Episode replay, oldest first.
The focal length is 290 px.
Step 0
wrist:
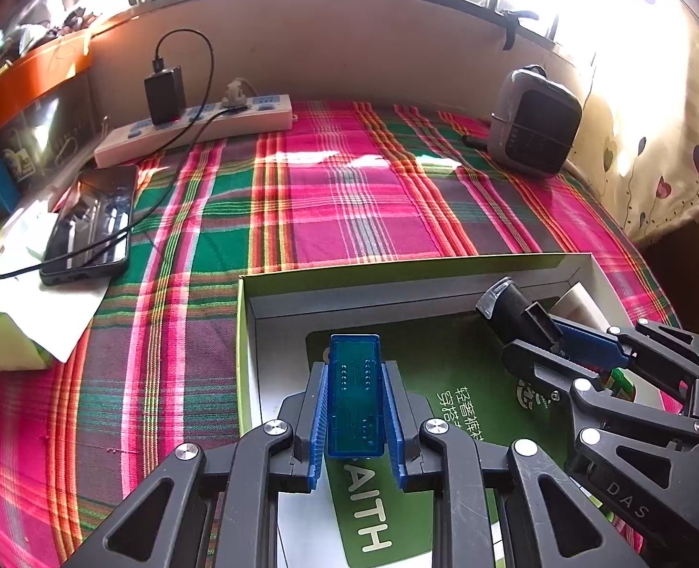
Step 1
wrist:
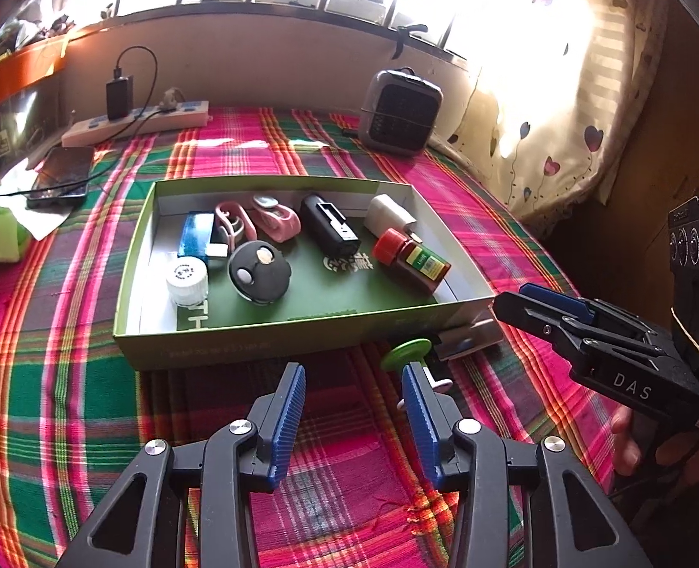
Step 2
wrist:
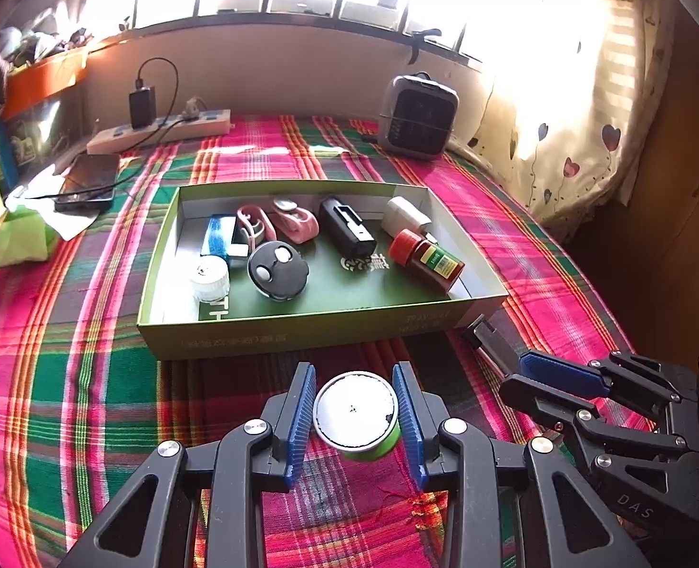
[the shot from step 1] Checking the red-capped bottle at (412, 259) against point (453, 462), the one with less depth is point (453, 462).
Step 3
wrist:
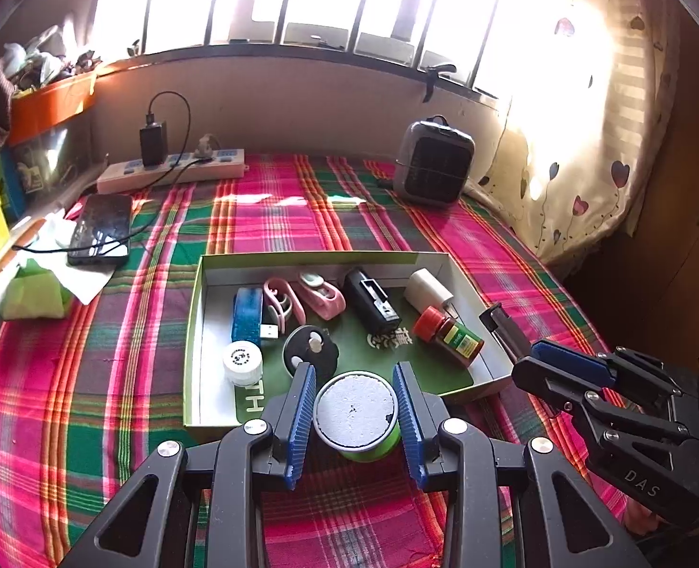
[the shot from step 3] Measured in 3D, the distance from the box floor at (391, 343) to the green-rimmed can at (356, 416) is 0.137 meters.
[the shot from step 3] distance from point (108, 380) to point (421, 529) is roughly 0.244 meters
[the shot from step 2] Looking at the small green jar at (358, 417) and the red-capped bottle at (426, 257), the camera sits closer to the small green jar.
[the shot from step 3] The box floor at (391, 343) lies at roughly 0.240 meters from the camera.
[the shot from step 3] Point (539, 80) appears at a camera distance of 0.458 meters.
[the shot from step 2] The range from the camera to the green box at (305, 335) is 0.161 meters.
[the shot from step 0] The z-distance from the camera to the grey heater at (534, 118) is 0.253 meters.
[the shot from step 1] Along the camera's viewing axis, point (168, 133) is 0.326 meters out.
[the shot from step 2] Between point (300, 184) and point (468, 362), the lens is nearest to point (468, 362).
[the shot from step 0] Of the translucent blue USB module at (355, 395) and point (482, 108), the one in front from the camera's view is the translucent blue USB module at (355, 395).
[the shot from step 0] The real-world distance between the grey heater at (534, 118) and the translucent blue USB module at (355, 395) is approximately 0.349 meters.
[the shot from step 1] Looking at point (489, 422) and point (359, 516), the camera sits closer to point (359, 516).
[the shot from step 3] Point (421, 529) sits 0.133 meters from the camera.
